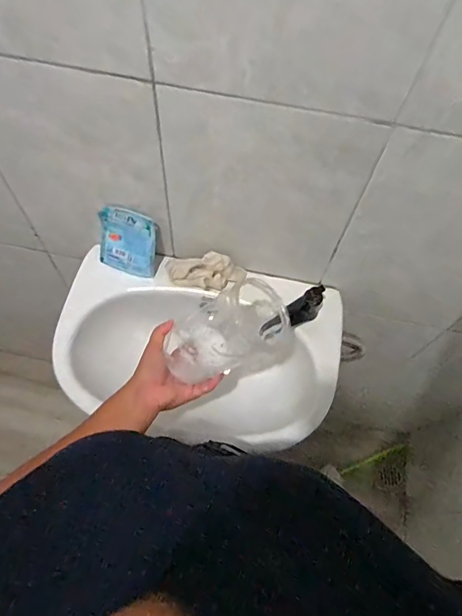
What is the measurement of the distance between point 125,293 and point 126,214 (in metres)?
0.134

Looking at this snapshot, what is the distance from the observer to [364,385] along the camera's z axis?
1231 millimetres

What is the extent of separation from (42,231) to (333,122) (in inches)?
20.28

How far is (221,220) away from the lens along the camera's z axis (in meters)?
0.623

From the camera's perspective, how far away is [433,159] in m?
0.455

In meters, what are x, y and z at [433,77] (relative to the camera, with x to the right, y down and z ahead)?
(0.179, -0.203, 0.382)

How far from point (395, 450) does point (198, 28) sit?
4.209 feet

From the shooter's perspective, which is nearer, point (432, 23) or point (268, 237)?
point (432, 23)

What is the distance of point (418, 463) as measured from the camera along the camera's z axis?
1260 mm

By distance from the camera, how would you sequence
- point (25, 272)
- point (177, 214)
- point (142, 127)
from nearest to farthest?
point (142, 127), point (177, 214), point (25, 272)

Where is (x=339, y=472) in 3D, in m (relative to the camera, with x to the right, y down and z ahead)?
(0.340, 0.518, 1.362)

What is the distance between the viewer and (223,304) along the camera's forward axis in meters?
0.686

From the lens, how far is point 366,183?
19.85 inches

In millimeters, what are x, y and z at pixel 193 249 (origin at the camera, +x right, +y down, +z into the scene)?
(-60, -93, 688)

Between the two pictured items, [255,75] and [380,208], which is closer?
[255,75]

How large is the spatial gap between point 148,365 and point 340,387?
87.6 cm

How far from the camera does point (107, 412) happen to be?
51.5 centimetres

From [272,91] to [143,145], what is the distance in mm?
177

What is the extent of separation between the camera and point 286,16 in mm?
359

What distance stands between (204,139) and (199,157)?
0.029 meters

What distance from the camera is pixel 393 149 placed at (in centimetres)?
45.5

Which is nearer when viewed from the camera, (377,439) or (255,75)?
(255,75)

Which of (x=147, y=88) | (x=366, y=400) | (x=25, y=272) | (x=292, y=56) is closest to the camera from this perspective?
(x=292, y=56)
